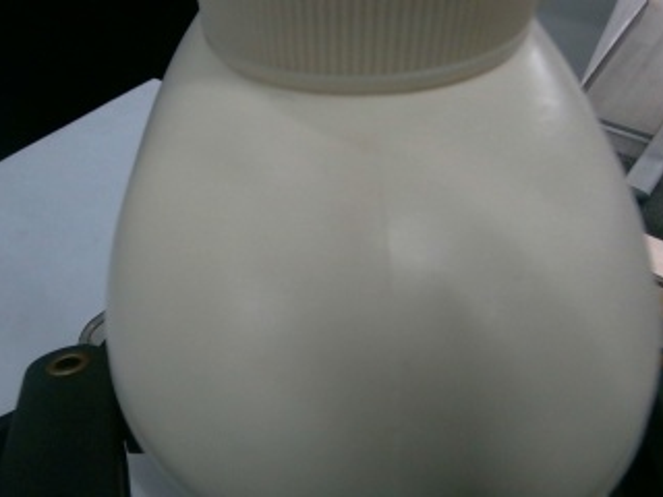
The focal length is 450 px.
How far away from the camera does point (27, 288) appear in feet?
0.833

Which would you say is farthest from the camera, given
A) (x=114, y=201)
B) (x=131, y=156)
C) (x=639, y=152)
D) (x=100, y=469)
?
(x=639, y=152)

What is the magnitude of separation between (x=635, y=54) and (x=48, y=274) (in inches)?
78.00

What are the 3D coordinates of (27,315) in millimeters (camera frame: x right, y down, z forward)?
(-172, 38, 242)

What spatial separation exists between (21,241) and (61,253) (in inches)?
1.30

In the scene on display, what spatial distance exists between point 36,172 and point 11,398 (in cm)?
18.3

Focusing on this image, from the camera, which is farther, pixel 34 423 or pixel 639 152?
pixel 639 152

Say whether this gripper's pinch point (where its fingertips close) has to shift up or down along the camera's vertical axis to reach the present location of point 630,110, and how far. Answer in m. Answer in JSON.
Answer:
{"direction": "up", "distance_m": 0.430}

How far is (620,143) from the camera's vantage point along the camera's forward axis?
4.377 feet

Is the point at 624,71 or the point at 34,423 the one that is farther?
the point at 624,71

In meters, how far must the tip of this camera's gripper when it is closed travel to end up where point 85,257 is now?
0.219

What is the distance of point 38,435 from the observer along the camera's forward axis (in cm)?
5.9

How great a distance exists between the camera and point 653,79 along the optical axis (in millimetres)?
1542

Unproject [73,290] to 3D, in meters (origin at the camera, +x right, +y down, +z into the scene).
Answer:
(-0.151, 0.025, 0.253)

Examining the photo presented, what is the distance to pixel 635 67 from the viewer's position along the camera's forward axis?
62.74 inches

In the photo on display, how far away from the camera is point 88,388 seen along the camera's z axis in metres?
0.069

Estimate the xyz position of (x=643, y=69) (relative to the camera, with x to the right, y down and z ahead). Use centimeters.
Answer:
(105.1, -60.7, 158.6)

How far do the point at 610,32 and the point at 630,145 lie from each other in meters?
0.384

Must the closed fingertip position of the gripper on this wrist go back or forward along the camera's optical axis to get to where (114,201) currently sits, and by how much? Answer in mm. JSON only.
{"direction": "forward", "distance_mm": 189}

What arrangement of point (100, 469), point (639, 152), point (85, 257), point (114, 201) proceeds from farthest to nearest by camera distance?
point (639, 152) → point (114, 201) → point (85, 257) → point (100, 469)

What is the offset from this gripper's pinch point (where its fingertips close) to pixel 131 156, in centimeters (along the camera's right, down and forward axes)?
(-15.4, -7.7, 22.2)

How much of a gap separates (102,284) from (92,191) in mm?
88

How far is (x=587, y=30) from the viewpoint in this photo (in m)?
1.302

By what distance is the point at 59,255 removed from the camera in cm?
27.1

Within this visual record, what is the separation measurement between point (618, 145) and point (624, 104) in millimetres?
225

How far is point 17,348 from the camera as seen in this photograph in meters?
0.229

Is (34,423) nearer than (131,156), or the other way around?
(34,423)
